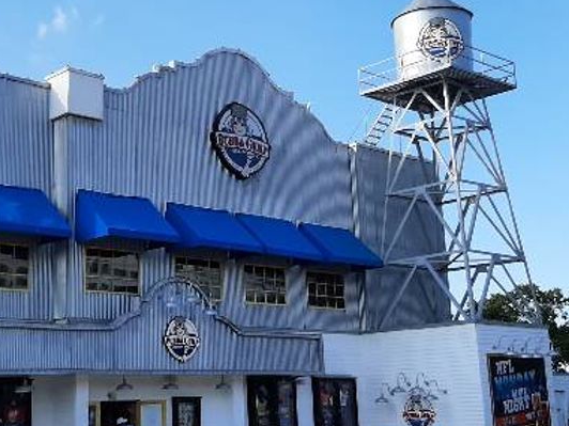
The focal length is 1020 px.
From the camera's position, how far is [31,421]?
24208 mm

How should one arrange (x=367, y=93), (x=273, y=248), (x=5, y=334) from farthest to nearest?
(x=367, y=93) → (x=273, y=248) → (x=5, y=334)

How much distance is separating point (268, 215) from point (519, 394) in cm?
890

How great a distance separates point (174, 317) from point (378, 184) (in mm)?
11484

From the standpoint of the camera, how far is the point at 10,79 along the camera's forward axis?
2560cm

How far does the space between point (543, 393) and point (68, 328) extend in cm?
1498

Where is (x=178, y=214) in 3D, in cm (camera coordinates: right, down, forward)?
(-291, 3, 2786)

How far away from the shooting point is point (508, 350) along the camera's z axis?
3024cm

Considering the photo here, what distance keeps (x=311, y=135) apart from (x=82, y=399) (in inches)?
497

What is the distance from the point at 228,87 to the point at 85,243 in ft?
24.2

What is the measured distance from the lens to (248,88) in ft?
102

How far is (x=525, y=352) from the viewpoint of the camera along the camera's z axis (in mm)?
30836

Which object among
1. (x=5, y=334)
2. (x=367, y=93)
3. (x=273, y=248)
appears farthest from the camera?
(x=367, y=93)

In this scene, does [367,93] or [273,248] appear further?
[367,93]

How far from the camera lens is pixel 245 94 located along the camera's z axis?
30957 mm

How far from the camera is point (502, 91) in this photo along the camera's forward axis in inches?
1369

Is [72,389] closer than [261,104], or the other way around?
[72,389]

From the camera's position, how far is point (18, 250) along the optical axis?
24999mm

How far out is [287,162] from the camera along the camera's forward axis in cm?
3190

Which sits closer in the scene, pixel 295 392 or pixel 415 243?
pixel 295 392

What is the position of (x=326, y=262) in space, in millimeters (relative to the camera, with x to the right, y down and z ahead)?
(1247, 1467, 30862)

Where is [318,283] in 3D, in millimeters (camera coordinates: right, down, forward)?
(1028, 2187, 32025)

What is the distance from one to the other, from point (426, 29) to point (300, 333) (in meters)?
11.5
